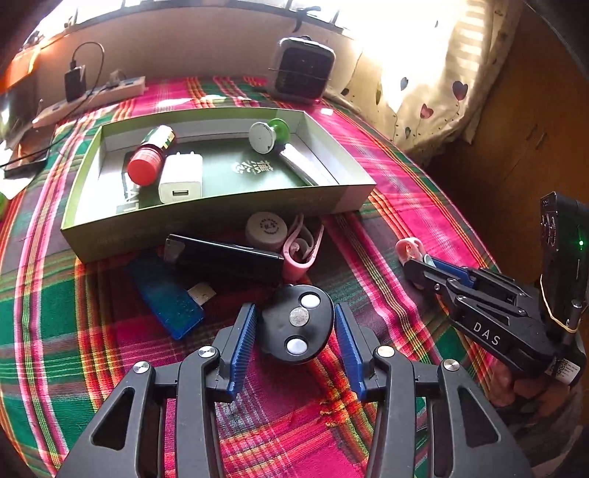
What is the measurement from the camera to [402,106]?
48.3 centimetres

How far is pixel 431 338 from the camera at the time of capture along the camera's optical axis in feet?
0.495

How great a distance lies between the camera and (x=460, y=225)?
0.287m

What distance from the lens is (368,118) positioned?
1.725 feet

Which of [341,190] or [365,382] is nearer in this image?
[365,382]

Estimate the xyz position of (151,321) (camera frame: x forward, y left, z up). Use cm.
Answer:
(10.5, 8.0, -4.0)

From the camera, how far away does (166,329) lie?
0.106 m

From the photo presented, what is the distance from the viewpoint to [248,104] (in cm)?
31.2

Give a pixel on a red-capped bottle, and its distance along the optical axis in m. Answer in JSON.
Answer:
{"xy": [148, 157], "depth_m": 0.137}

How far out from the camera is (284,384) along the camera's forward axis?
108mm

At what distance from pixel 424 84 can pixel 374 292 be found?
0.664 meters

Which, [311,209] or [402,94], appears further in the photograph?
[402,94]

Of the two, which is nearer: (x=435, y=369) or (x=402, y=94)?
(x=435, y=369)

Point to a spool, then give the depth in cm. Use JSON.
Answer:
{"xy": [266, 134], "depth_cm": 20.2}

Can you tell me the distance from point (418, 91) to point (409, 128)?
134 millimetres

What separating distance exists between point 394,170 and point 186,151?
0.287 meters

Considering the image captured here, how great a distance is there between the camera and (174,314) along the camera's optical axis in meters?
0.101

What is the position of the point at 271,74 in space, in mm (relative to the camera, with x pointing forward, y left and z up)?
(325, 41, 323)

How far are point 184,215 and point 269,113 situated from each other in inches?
7.18

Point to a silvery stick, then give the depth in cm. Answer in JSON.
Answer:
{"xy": [305, 165], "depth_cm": 21.2}
